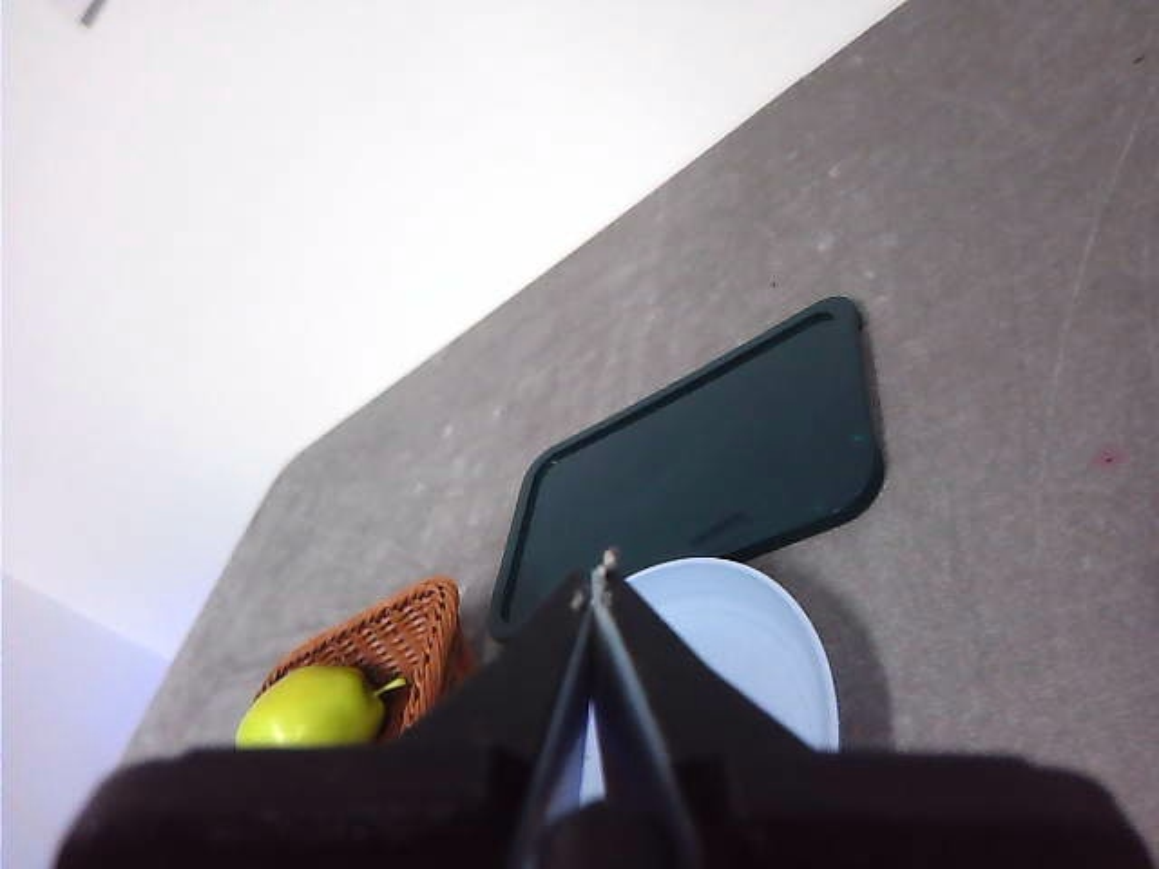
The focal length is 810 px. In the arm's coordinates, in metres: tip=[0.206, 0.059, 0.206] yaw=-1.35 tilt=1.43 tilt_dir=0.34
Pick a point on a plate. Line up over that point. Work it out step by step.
Plate: at (752, 641)
Spot straight below the gripper: below the picture
Error right in the picture ≈ -0.063 m
Error up in the picture ≈ 0.177 m
Picture right, in the arm's axes = (cos(yaw), sin(yaw)) = (cos(-1.35), sin(-1.35)) = (0.219, -0.976)
Picture up, in the arm's axes = (-sin(yaw), cos(yaw)) = (0.976, 0.219)
Move = error right × picture right + error up × picture up = -0.063 × (0.219, -0.976) + 0.177 × (0.976, 0.219) = (0.159, 0.100) m
New position = tip + move = (0.206, 0.059) + (0.159, 0.100) = (0.365, 0.159) m
Length of the move = √(0.159² + 0.100²) = 0.188 m
Lined up to begin with (within 0.02 m)? 0.188 ≥ 0.02, so no
